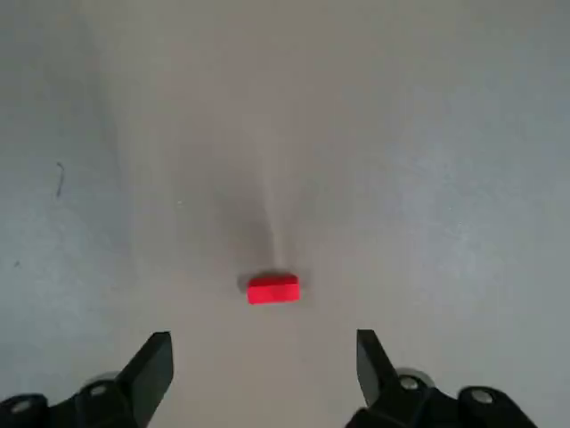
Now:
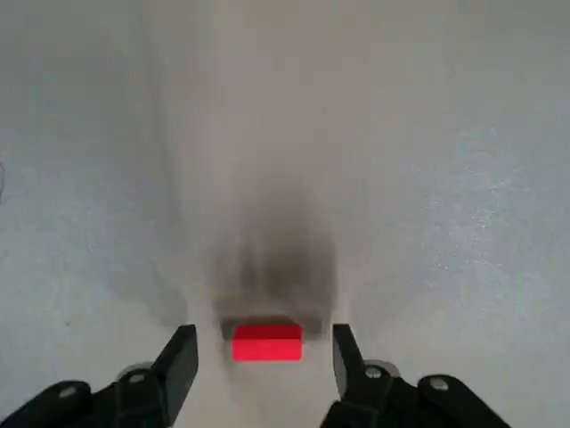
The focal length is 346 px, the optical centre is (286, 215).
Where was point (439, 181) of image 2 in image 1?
[392, 160]
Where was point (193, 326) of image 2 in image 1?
on the gripper
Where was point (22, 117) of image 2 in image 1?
[81, 127]
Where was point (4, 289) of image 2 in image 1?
[66, 262]
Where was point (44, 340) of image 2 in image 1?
[98, 301]
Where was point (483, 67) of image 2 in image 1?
[416, 78]
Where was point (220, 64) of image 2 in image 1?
[230, 83]
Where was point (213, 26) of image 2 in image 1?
[224, 55]
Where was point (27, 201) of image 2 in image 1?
[84, 191]
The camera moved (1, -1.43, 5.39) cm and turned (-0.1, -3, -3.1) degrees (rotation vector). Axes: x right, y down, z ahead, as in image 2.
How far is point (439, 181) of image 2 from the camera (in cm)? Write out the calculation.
Match in image 1: (392, 160)
Lens distortion: small
Corrected for the turn = (392, 160) rotated by (0.1, 3, 3.1) degrees = (415, 165)
Shift in x = 415 - 439 = -24 px
Pixels from centre = 415 - 286 = 129 px
Depth = (focal length · move right - pixels from centre · move ahead) / shift = (346 · 1 - 129 · 5.39) / (-24) = (346 - 695.31) / (-24) = -349.31 / (-24) = 14.6 cm
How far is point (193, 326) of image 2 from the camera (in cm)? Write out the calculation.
Match in image 1: it moves with the camera, so can't triangulate
Depth ≈ 14.2 cm
